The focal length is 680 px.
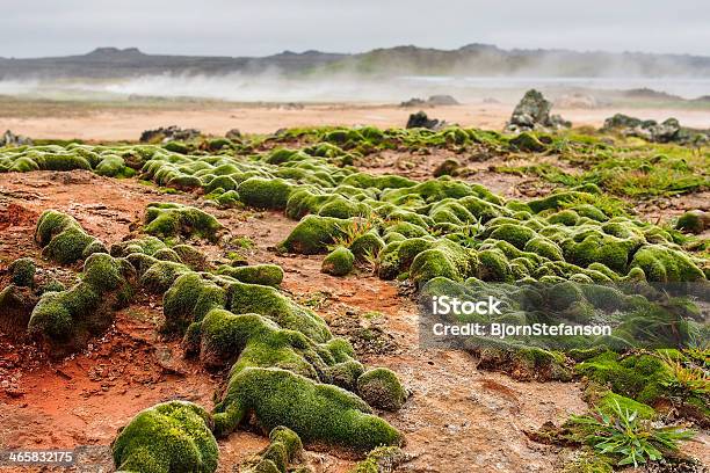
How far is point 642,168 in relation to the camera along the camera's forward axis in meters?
22.7

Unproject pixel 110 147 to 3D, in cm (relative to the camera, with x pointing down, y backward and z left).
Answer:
(-284, -2177, 780)

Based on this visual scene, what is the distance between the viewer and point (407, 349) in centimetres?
916

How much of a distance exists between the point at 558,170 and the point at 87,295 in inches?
696

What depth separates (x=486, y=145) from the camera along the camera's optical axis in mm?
27312

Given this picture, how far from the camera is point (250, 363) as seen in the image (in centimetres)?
766

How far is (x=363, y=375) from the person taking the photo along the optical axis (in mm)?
7910

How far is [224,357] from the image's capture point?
8.19 meters

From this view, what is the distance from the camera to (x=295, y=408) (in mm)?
7027

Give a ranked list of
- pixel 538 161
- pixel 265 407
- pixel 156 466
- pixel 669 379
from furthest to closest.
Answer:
pixel 538 161 > pixel 669 379 > pixel 265 407 > pixel 156 466

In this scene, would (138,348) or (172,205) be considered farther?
(172,205)

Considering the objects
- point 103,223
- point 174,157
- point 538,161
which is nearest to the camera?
point 103,223

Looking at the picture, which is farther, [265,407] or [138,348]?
[138,348]

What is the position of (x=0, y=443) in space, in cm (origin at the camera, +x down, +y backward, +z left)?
(203, -669, 348)

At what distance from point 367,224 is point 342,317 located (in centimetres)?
378

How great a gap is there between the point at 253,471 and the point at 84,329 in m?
3.74

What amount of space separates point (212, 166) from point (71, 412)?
12.8 meters

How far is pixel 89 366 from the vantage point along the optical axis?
8273 mm

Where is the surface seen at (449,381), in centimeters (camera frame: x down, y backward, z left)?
(180, -844, -117)

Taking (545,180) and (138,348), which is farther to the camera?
(545,180)

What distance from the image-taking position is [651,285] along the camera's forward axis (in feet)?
39.0

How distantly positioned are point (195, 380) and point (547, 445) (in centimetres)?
403

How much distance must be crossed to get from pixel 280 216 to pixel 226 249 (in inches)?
131
